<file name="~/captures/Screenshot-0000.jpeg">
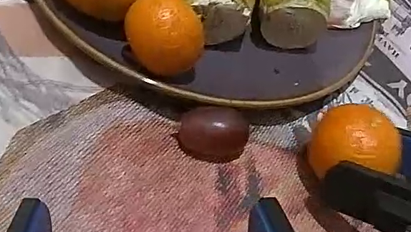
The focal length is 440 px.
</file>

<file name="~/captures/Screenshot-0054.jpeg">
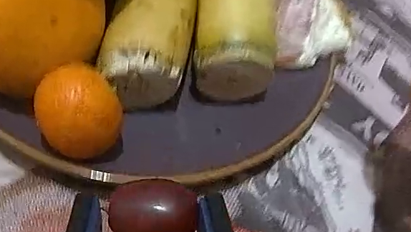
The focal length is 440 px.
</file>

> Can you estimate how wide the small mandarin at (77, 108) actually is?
2.9 cm
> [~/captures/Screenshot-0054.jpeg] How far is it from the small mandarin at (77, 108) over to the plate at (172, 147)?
4.7 cm
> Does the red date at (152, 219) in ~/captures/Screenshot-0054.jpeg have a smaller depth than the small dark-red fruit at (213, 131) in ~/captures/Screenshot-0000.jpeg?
yes
